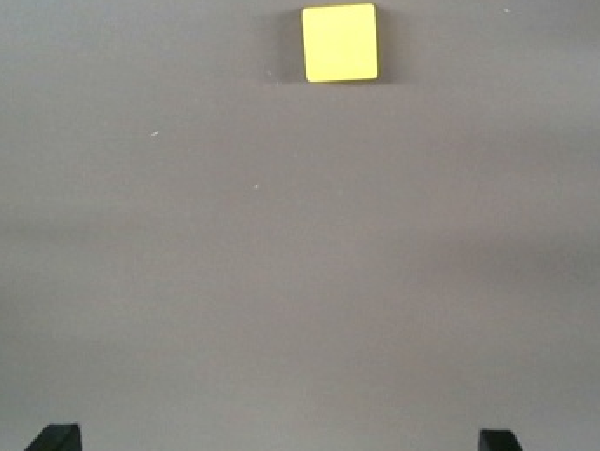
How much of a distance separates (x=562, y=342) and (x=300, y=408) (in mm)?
239

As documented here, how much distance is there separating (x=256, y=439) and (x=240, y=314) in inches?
5.10

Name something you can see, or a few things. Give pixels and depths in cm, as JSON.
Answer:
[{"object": "yellow block", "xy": [340, 42], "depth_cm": 45.6}]

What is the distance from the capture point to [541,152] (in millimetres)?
520

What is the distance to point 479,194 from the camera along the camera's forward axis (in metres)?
0.535

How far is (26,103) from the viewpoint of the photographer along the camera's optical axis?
0.532 meters

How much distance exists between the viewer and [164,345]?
60.1 centimetres

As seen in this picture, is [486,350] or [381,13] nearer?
[381,13]

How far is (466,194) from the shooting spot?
53.6 cm

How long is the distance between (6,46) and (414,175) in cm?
33.1

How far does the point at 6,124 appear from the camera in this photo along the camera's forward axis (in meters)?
0.539

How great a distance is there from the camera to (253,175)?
542 millimetres

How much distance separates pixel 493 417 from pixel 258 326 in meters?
0.228

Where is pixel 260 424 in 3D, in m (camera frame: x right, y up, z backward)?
(-0.036, -0.181, -0.623)

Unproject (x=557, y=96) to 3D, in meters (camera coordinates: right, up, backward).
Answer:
(0.198, 0.099, -0.504)

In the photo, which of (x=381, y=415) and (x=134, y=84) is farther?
(x=381, y=415)

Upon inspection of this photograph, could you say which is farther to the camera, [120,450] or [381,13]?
[120,450]

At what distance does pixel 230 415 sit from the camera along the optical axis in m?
0.622
